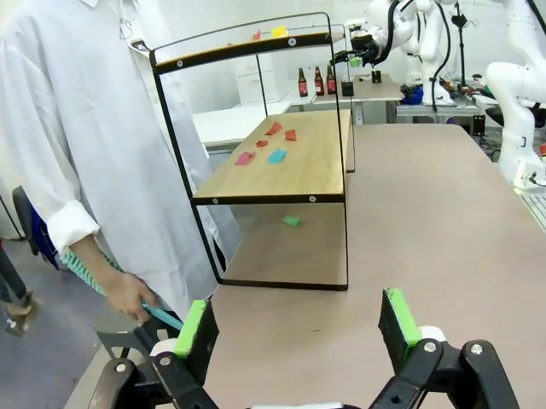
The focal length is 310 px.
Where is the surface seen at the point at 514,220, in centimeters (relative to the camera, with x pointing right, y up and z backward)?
(46.4, -2.1, -47.9)

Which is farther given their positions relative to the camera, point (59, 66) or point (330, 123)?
point (330, 123)

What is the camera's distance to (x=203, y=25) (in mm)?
2220

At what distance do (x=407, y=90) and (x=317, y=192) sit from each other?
198.6 centimetres

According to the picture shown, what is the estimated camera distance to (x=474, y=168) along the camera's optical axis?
2.209 ft

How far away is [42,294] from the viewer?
1.778 m

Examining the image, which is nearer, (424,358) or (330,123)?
(424,358)

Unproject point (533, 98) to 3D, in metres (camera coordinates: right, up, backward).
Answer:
(0.765, 0.331, -0.645)

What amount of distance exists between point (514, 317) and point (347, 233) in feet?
1.055

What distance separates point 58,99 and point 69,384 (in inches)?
58.90

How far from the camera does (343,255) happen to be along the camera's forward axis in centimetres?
49.9

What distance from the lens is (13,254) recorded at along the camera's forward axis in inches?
92.93

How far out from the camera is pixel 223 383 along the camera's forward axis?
333 mm

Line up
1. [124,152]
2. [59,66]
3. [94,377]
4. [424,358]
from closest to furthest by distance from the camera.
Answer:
1. [424,358]
2. [59,66]
3. [124,152]
4. [94,377]

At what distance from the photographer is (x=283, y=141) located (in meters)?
0.532

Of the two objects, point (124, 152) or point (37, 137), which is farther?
point (124, 152)

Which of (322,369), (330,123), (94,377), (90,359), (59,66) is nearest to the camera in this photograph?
(322,369)

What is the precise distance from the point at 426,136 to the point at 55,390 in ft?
6.671

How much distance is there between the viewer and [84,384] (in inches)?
46.61

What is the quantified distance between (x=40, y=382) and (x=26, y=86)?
1659mm

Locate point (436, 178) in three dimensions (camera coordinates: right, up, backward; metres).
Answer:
(0.377, 0.073, -0.662)

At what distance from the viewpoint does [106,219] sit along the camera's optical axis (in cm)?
52.8

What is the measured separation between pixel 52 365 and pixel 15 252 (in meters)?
1.884
